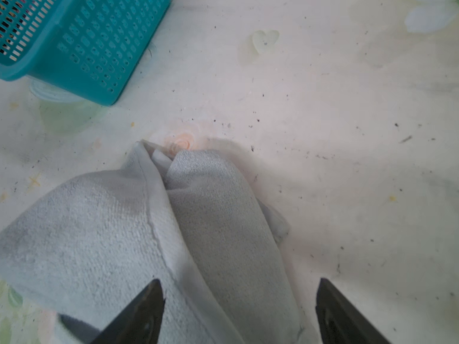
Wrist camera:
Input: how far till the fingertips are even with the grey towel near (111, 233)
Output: 30 mm
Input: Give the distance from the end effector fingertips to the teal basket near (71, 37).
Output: 269 mm
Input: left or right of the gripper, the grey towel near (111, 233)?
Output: left
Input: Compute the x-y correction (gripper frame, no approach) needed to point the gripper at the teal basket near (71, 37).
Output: left: 166 mm, up: 114 mm
